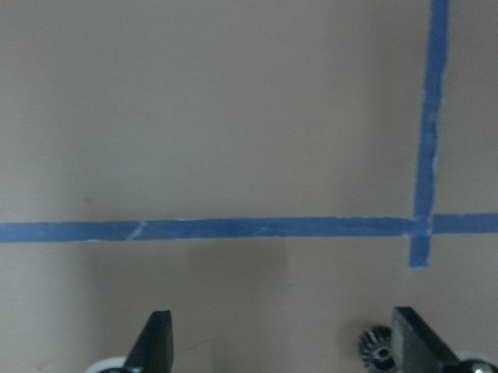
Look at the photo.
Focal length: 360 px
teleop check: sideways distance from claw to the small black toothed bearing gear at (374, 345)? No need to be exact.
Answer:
Right 5 cm.
